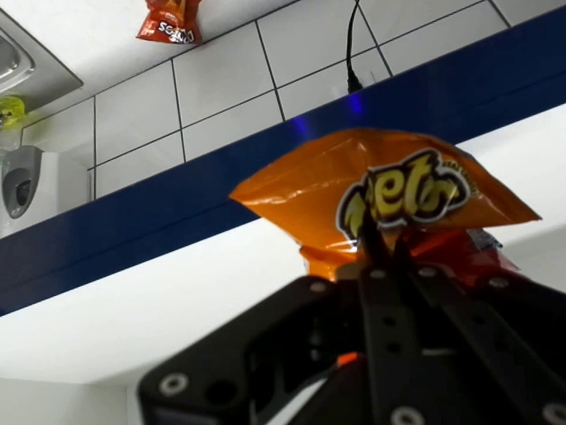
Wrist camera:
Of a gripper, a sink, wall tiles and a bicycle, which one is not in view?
Bicycle
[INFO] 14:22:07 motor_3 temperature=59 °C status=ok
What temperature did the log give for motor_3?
59 °C
Between the orange packet at (x=384, y=177) and the spot at pixel (x=438, y=21), how far is it? Round it.
~73 centimeters
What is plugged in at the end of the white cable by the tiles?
The cable is black, not white.
Between the orange packet at (x=384, y=177) and the spot at pixel (x=287, y=76), which is nearer the lens?
The orange packet at (x=384, y=177)
Is the spot at pixel (x=73, y=140) nearer the camera than the spot at pixel (x=285, y=203), or is it the reverse?
The spot at pixel (x=285, y=203)
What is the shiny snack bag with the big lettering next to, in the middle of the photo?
It is right next to the black gripper.
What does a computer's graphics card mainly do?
It processes and draws the images shown on the screen.
